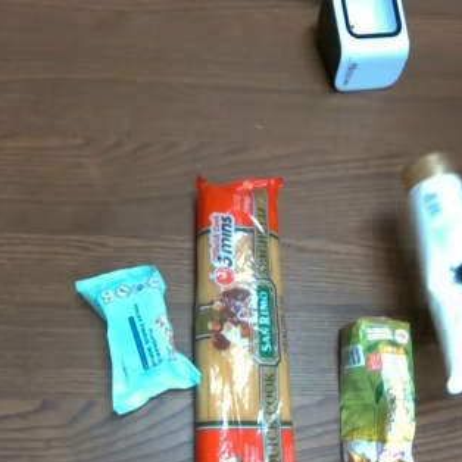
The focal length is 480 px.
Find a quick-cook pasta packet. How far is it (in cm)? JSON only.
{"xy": [246, 453], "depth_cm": 38.5}
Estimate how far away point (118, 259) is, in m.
0.474
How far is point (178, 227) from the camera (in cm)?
49.6
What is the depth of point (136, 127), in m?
0.541
